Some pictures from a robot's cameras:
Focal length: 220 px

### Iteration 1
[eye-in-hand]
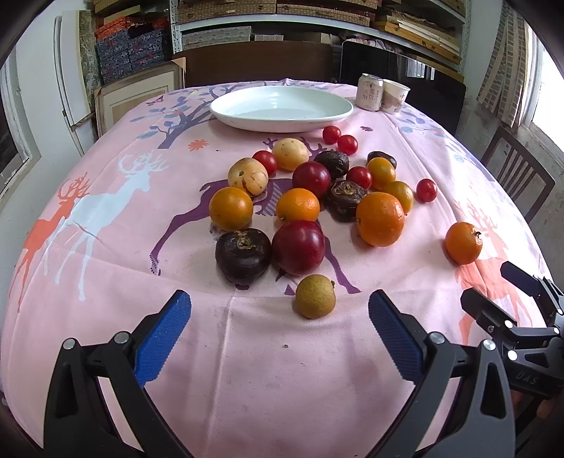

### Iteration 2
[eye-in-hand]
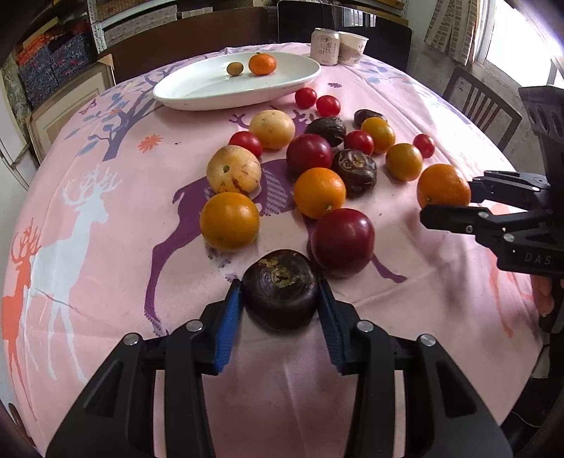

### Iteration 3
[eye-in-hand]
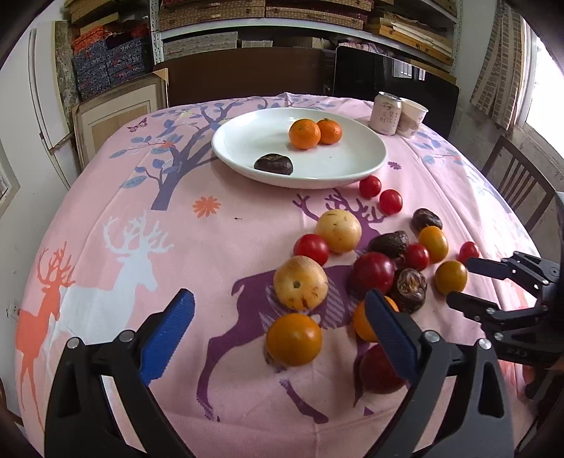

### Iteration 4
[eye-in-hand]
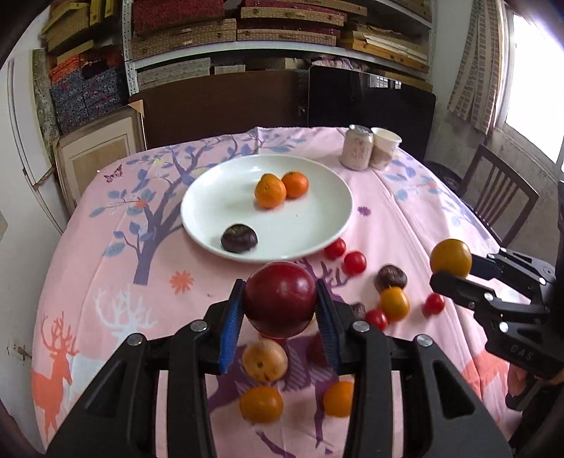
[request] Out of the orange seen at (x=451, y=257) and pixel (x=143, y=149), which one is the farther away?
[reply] pixel (x=143, y=149)
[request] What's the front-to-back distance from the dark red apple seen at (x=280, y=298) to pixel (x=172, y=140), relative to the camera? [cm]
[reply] 87.0 cm
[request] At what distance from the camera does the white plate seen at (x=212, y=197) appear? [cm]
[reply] 34.1 cm
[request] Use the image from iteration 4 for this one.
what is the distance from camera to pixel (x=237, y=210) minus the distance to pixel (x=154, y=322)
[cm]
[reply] 12.6 cm
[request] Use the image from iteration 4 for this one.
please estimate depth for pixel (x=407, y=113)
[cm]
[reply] 105.3 cm
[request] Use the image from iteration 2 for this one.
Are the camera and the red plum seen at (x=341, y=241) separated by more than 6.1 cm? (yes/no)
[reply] yes
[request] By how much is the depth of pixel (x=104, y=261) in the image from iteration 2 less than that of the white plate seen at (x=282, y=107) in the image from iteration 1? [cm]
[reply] 25.3 cm
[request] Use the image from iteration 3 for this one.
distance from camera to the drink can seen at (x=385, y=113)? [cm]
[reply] 36.8 cm
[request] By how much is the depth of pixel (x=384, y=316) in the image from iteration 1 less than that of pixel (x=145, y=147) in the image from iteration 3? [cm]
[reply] 24.2 cm
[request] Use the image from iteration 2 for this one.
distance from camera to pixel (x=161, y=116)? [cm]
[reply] 23.6 cm
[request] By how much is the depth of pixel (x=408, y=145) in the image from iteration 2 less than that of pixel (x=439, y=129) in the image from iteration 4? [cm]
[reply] 97.1 cm
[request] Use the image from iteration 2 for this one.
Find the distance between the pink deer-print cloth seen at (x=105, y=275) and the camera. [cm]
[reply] 12.6 cm
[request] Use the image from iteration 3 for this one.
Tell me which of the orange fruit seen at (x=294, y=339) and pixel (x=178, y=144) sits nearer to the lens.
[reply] the orange fruit seen at (x=294, y=339)
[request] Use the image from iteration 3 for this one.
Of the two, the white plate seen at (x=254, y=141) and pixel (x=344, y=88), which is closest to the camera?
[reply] the white plate seen at (x=254, y=141)
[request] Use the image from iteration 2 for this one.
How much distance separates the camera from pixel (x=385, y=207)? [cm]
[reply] 16.5 cm
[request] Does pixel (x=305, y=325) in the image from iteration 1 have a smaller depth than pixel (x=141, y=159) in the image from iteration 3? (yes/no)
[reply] yes
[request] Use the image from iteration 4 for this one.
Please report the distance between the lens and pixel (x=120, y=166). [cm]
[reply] 44.1 cm
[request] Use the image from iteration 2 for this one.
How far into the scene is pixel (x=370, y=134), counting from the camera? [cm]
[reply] 18.6 cm
